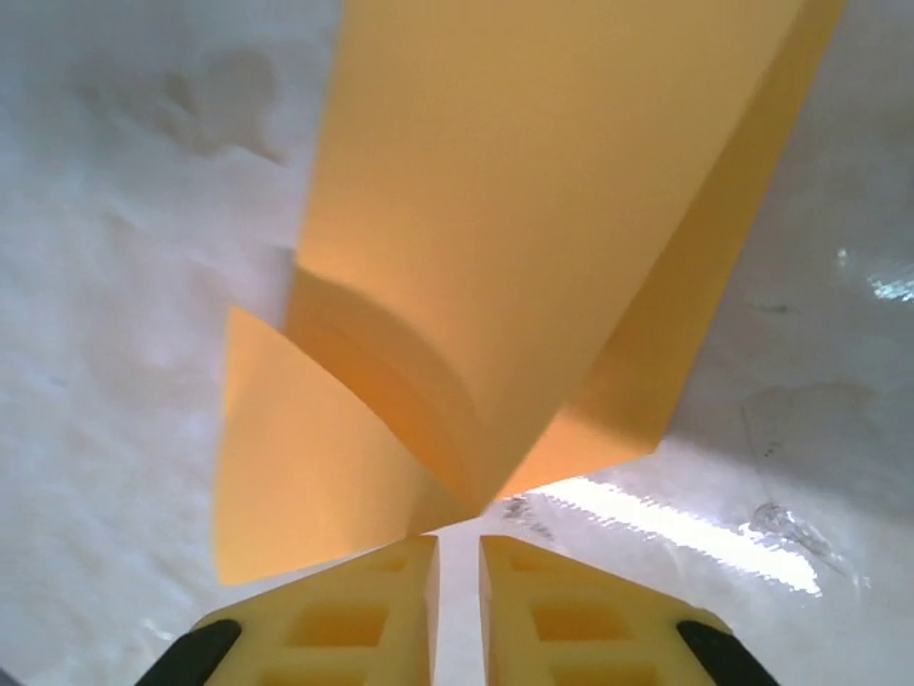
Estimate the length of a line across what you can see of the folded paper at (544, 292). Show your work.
Actual size ~ 9.1 cm
Edge pixels: (309, 206), (697, 348)
Apparent size = sqrt((697 - 309)**2 + (348 - 206)**2) = 413 px
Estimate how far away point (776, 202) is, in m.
0.094
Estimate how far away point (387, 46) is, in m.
0.117
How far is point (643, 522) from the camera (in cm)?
11.6
